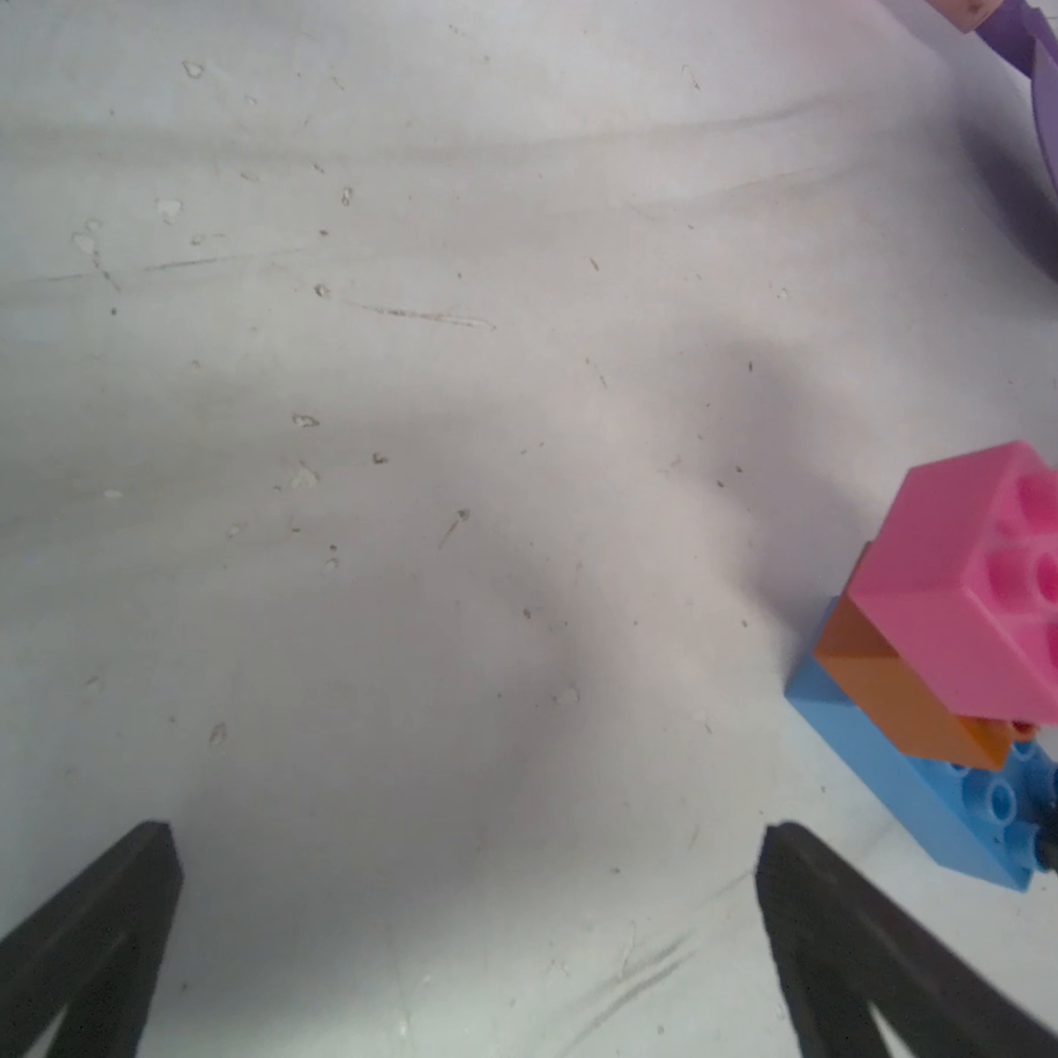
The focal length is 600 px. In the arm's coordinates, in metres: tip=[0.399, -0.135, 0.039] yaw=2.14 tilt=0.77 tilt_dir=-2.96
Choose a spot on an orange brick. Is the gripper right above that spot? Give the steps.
Orange brick: at (856, 655)
Going straight down, the gripper lands at: (442, 827)
Error right in the image ~ 0.075 m
Error up in the image ~ 0.029 m
Image right, in the arm's axes = (cos(yaw), sin(yaw)) = (cos(2.14), sin(2.14)) = (-0.539, 0.842)
Image up, in the arm's axes = (-sin(yaw), cos(yaw)) = (-0.842, -0.539)
Move = error right * image right + error up * image up = 0.075 * (-0.539, 0.842) + 0.029 * (-0.842, -0.539) = (-0.065, 0.048) m
Goal = tip + move = (0.399, -0.135) + (-0.065, 0.048) = (0.334, -0.087) m
Distance to move = sqrt((-0.065)**2 + 0.048**2) = 0.081 m
Lined up (within 0.02 m)? 0.081 >= 0.02, so no
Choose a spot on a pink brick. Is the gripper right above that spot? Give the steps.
Pink brick: at (992, 585)
Going straight down, the gripper lands at: (442, 827)
Error right in the image ~ 0.069 m
Error up in the image ~ 0.038 m
Image right, in the arm's axes = (cos(yaw), sin(yaw)) = (cos(2.14), sin(2.14)) = (-0.539, 0.842)
Image up, in the arm's axes = (-sin(yaw), cos(yaw)) = (-0.842, -0.539)
Move = error right * image right + error up * image up = 0.069 * (-0.539, 0.842) + 0.038 * (-0.842, -0.539) = (-0.069, 0.038) m
Goal = tip + move = (0.399, -0.135) + (-0.069, 0.038) = (0.330, -0.097) m
Distance to move = sqrt((-0.069)**2 + 0.038**2) = 0.079 m
Lined up (within 0.02 m)? 0.079 >= 0.02, so no
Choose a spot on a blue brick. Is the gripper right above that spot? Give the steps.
Blue brick: at (974, 813)
Going straight down, the gripper lands at: (442, 827)
Error right in the image ~ 0.119 m
Error up in the image ~ -0.004 m
Image right, in the arm's axes = (cos(yaw), sin(yaw)) = (cos(2.14), sin(2.14)) = (-0.539, 0.842)
Image up, in the arm's axes = (-sin(yaw), cos(yaw)) = (-0.842, -0.539)
Move = error right * image right + error up * image up = 0.119 * (-0.539, 0.842) + (-0.004) * (-0.842, -0.539) = (-0.061, 0.102) m
Goal = tip + move = (0.399, -0.135) + (-0.061, 0.102) = (0.338, -0.033) m
Distance to move = sqrt((-0.061)**2 + 0.102**2) = 0.119 m
Lined up (within 0.02 m)? 0.119 >= 0.02, so no
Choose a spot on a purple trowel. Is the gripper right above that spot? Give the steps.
Purple trowel: at (1021, 34)
Going straight down, the gripper lands at: (442, 827)
Error right in the image ~ 0.171 m
Error up in the image ~ 0.202 m
Image right, in the arm's axes = (cos(yaw), sin(yaw)) = (cos(2.14), sin(2.14)) = (-0.539, 0.842)
Image up, in the arm's axes = (-sin(yaw), cos(yaw)) = (-0.842, -0.539)
Move = error right * image right + error up * image up = 0.171 * (-0.539, 0.842) + 0.202 * (-0.842, -0.539) = (-0.262, 0.035) m
Goal = tip + move = (0.399, -0.135) + (-0.262, 0.035) = (0.137, -0.100) m
Distance to move = sqrt((-0.262)**2 + 0.035**2) = 0.264 m
Lined up (within 0.02 m)? 0.264 >= 0.02, so no
